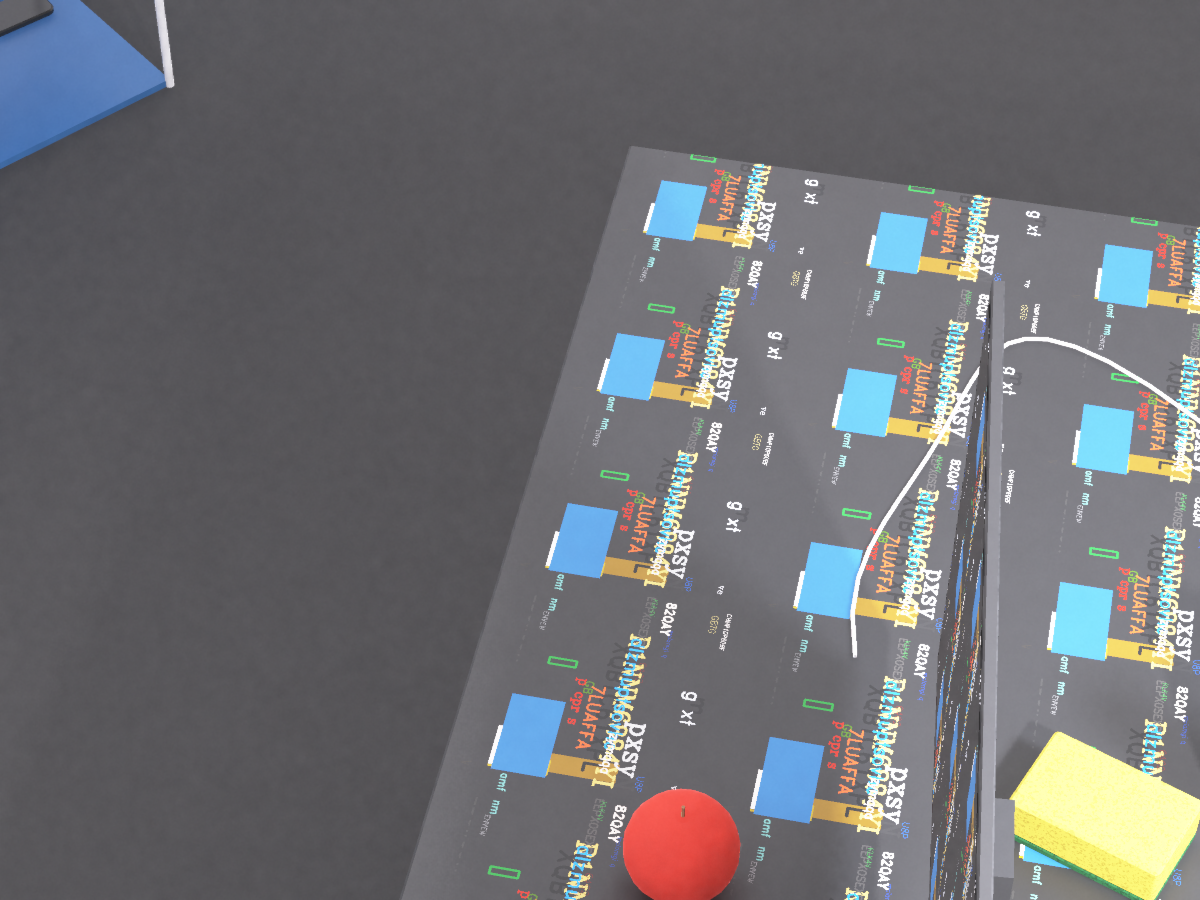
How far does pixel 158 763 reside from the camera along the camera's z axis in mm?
2870

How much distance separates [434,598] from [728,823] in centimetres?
109.4

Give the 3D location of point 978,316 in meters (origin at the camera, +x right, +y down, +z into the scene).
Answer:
(0.307, -0.108, 2.373)

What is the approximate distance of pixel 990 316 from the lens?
1.747 metres

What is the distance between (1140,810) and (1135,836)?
0.073 ft

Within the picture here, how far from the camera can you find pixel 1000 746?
6.814 feet

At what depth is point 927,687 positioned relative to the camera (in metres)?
2.113

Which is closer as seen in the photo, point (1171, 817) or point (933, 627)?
point (1171, 817)

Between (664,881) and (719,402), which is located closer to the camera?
(664,881)

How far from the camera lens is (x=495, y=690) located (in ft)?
6.918

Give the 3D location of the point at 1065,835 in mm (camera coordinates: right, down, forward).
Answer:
(315, 261, 1984)

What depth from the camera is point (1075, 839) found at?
1.981 m

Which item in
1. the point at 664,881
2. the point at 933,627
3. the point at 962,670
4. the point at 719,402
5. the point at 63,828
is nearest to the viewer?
the point at 962,670

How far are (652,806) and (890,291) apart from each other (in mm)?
604

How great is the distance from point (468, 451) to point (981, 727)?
166.4 cm

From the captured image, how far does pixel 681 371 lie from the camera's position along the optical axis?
91.67 inches

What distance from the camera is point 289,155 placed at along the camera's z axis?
3481mm

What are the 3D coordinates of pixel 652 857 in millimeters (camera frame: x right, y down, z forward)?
(35, 270, 1938)

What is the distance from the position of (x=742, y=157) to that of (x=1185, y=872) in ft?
5.336

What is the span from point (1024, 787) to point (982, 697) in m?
0.475

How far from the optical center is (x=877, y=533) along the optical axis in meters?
2.209

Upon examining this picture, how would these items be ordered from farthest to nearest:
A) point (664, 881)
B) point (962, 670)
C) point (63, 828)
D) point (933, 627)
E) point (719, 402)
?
point (63, 828)
point (719, 402)
point (933, 627)
point (664, 881)
point (962, 670)

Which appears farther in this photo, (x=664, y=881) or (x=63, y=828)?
(x=63, y=828)
